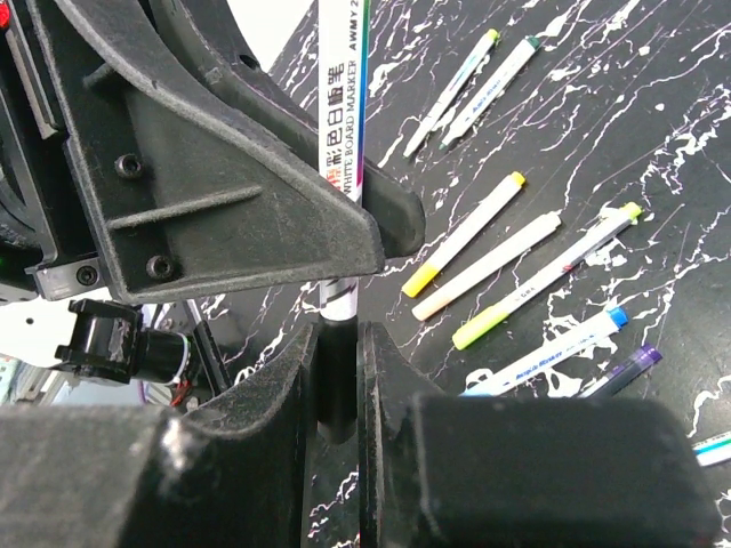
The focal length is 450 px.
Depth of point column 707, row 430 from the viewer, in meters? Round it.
0.22 meters

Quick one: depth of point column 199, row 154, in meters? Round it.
0.11 meters

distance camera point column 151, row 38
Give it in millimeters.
116 millimeters

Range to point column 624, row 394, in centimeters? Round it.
24 centimeters

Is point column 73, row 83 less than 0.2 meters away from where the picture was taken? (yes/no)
Yes

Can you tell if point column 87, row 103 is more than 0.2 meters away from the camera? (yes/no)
No

